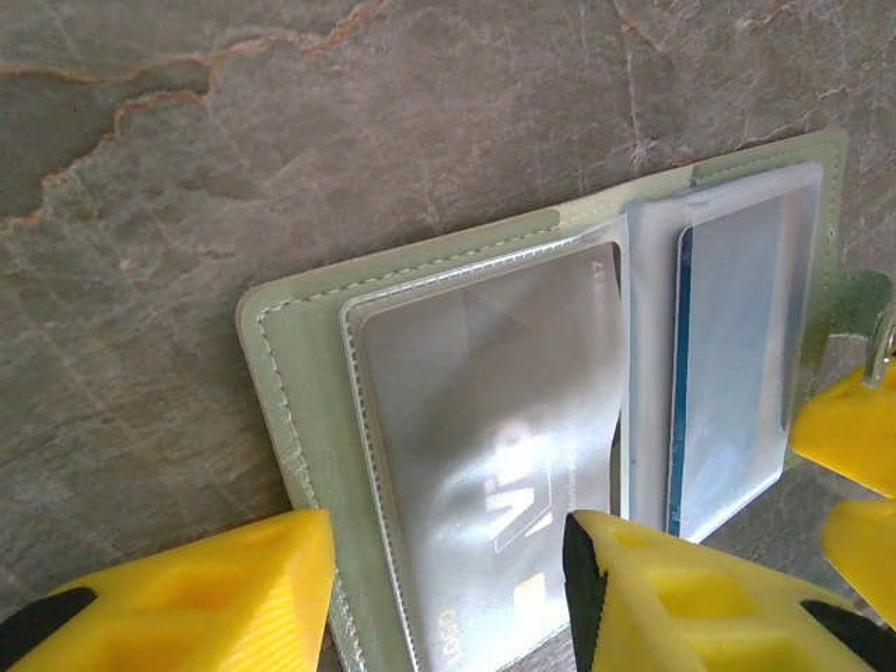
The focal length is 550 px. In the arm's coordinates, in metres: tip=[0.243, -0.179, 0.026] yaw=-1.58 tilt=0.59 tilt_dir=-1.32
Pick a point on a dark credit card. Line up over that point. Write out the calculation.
Dark credit card: at (490, 420)
Where the gripper would land: (424, 517)
Gap right in the picture ~ 0.014 m
Gap up in the picture ~ 0.016 m
Picture right, in the arm's axes = (cos(yaw), sin(yaw)) = (cos(-1.58), sin(-1.58)) = (-0.009, -1.000)
Picture up, in the arm's axes = (-sin(yaw), cos(yaw)) = (1.000, -0.009)
Move = gap right * picture right + gap up * picture up = 0.014 * (-0.009, -1.000) + 0.016 * (1.000, -0.009) = (0.016, -0.014) m
Target = tip + move = (0.243, -0.179) + (0.016, -0.014) = (0.259, -0.193) m
Distance to move = sqrt(0.016**2 + (-0.014)**2) = 0.021 m
Lined up to begin with (within 0.02 m)? 0.021 >= 0.02, so no
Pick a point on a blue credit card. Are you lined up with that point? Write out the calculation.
Blue credit card: at (728, 364)
Where the gripper would land: (424, 517)
Gap right in the picture ~ 0.086 m
Gap up in the picture ~ 0.012 m
Picture right, in the arm's axes = (cos(yaw), sin(yaw)) = (cos(-1.58), sin(-1.58)) = (-0.009, -1.000)
Picture up, in the arm's axes = (-sin(yaw), cos(yaw)) = (1.000, -0.009)
Move = gap right * picture right + gap up * picture up = 0.086 * (-0.009, -1.000) + 0.012 * (1.000, -0.009) = (0.011, -0.086) m
Target = tip + move = (0.243, -0.179) + (0.011, -0.086) = (0.254, -0.265) m
Distance to move = sqrt(0.011**2 + (-0.086)**2) = 0.087 m
Lined up (within 0.02 m)? 0.087 >= 0.02, so no
